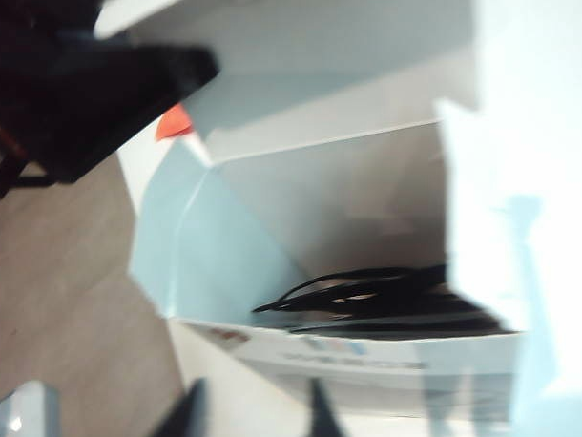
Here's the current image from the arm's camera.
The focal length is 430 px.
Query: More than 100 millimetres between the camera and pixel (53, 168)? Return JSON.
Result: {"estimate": true}
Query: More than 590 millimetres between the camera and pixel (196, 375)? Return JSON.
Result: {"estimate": false}
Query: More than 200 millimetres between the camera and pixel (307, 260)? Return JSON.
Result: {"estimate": true}
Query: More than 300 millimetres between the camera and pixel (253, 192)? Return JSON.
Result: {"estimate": false}
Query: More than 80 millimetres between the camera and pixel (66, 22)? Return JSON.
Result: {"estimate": true}
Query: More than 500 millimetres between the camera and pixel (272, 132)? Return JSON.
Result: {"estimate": false}
